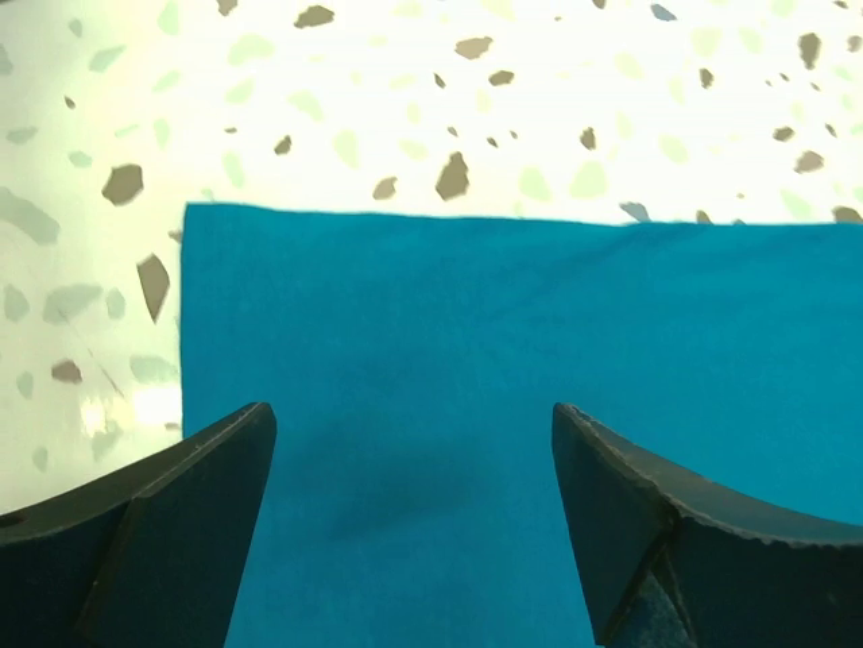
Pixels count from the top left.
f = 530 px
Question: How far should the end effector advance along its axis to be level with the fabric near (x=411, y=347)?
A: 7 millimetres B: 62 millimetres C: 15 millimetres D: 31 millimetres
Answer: B

